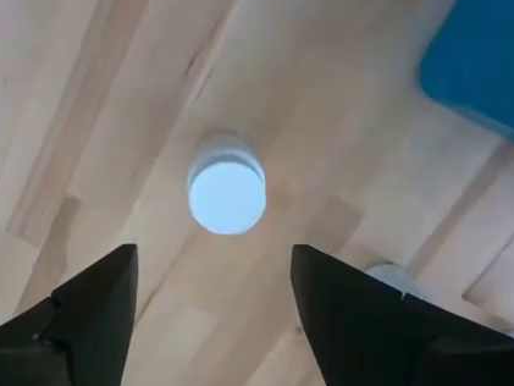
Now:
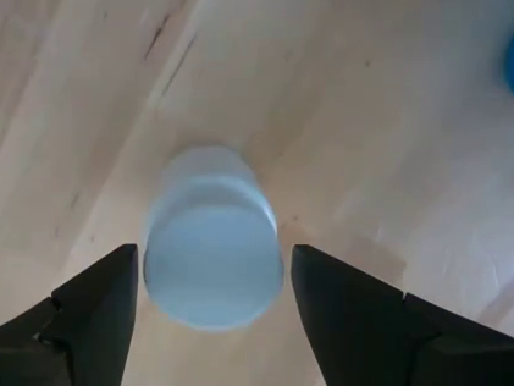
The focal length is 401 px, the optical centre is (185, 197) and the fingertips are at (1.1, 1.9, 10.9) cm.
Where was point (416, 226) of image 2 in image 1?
[368, 187]
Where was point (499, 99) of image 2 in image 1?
[418, 99]
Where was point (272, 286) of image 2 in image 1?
[260, 207]
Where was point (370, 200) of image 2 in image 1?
[335, 169]
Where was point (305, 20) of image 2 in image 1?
[288, 49]
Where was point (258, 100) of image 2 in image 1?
[257, 102]
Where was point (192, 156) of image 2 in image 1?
[213, 141]
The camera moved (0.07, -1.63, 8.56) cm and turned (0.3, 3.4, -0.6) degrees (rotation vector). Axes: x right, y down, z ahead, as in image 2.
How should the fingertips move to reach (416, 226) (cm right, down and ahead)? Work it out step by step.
Match in image 1: (368, 187)
Lens distortion: small
Corrected for the turn = (368, 187) rotated by (-0.3, -3.4, 0.6) degrees = (340, 191)
Parallax in x = 340 − 416 = -76 px
Pixels from centre = 340 − 185 = 155 px
Depth = (focal length × move right − pixels from centre × move ahead) ÷ parallax = (401 × 0.07 − 155 × 8.56) ÷ (-76) = (28.07 − 1326.8) ÷ (-76) = -1298.73 ÷ (-76) = 17.1 cm
Right of the camera ≈ 10.0 cm
Down from the camera ≈ 1.3 cm
Offset = (right, down, depth) − fingertips = (10.0, 1.3, 17.1) − (1.1, 1.9, 10.9) = (8.9, -0.6, 6.2) cm
If I closed now, would that point be between the fingertips? no
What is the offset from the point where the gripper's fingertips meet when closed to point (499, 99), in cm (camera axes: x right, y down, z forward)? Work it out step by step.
Match in image 1: (418, 99)
Lens distortion: small
Corrected for the turn = (418, 99) rotated by (-0.3, -3.4, 0.6) degrees = (388, 107)
Parallax in x = 388 − 499 = -111 px
Pixels from centre = 388 − 185 = 203 px
Depth = (focal length × move right − pixels from centre × move ahead) ÷ parallax = (401 × 0.07 − 203 × 8.56) ÷ (-111) = (28.07 − 1737.68) ÷ (-111) = -1709.61 ÷ (-111) = 15.4 cm
Right of the camera ≈ 12.3 cm
Down from the camera ≈ -3.8 cm
Offset = (right, down, depth) − fingertips = (12.3, -3.8, 15.4) − (1.1, 1.9, 10.9) = (11.2, -5.7, 4.5) cm
If I closed now, would that point be between the fingertips? no
